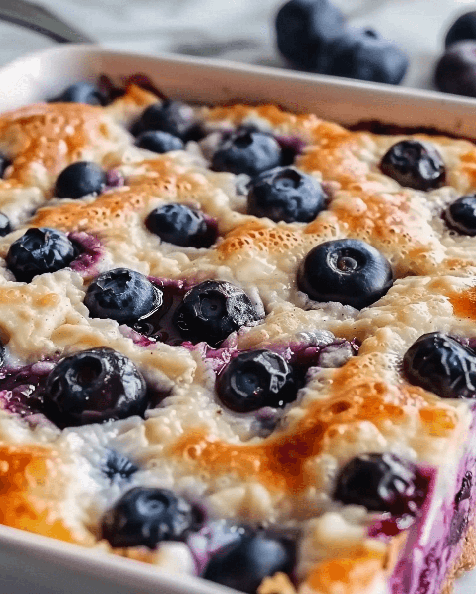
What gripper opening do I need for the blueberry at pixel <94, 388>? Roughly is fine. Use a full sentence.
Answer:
The true width of the blueberry at pixel <94, 388> is 16 millimeters.
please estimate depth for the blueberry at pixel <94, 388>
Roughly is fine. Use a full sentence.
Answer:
Relative to the camera, the blueberry at pixel <94, 388> sits at a depth of 203 millimeters.
